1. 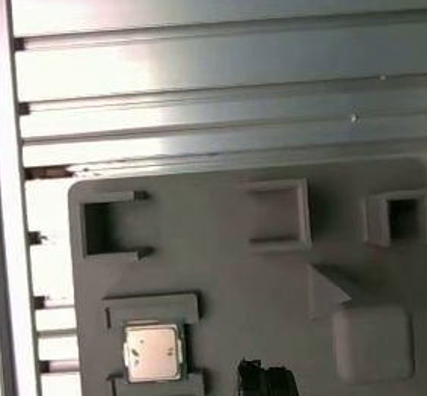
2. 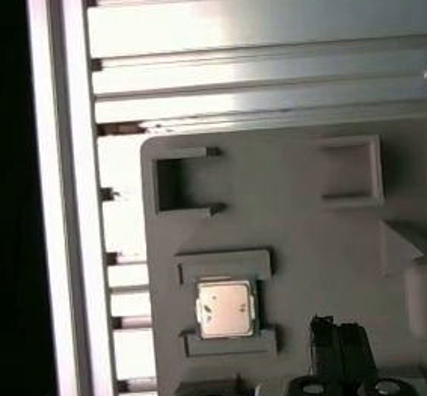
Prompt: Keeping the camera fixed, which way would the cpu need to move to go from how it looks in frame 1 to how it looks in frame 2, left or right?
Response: right

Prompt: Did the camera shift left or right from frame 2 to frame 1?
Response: right

